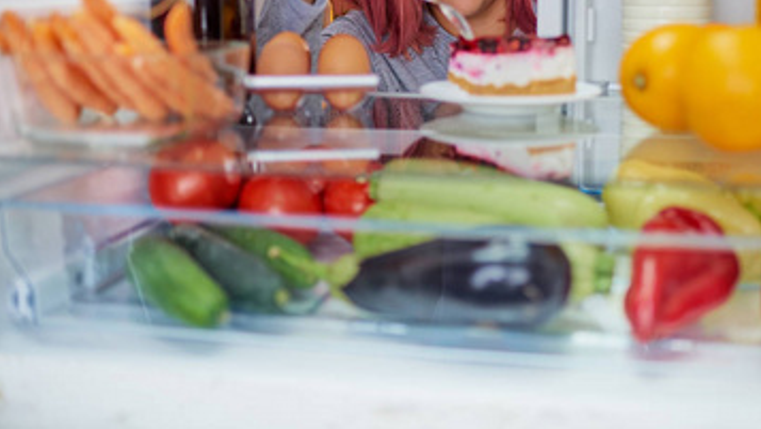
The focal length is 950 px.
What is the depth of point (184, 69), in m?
0.769
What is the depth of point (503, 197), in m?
0.710
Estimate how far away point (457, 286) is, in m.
0.676
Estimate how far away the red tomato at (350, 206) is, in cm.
76.0
